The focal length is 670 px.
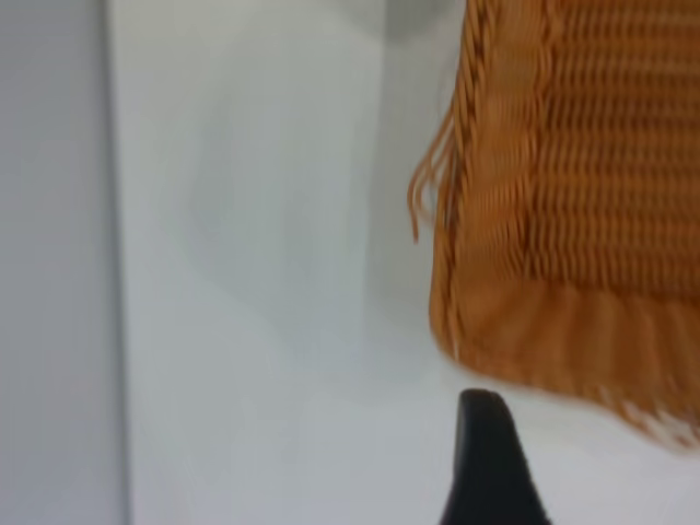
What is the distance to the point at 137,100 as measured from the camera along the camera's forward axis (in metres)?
0.482

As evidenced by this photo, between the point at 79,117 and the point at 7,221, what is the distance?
0.289 ft

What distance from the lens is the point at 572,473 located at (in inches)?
17.42

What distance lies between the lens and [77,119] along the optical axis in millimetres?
470

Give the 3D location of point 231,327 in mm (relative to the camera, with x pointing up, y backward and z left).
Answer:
(-43, -504, 95)

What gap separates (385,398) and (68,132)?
288mm

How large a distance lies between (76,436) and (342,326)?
9.61 inches

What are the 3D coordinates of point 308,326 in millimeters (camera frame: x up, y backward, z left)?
(-40, -481, 35)

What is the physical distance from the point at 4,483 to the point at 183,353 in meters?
0.153

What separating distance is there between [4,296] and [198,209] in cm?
14.0

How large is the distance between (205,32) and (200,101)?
4.5 cm

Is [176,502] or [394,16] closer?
[394,16]

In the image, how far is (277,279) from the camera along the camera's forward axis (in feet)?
1.573

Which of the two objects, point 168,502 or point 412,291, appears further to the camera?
point 168,502

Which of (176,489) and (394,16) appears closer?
(394,16)

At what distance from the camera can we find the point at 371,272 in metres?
0.448

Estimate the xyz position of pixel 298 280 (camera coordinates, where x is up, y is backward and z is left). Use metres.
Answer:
(-0.007, -0.474, 0.042)

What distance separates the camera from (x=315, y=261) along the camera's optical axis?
1.527 ft

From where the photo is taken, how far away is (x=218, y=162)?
0.472 metres

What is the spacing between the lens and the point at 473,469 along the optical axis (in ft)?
0.312

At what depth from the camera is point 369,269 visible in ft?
1.471
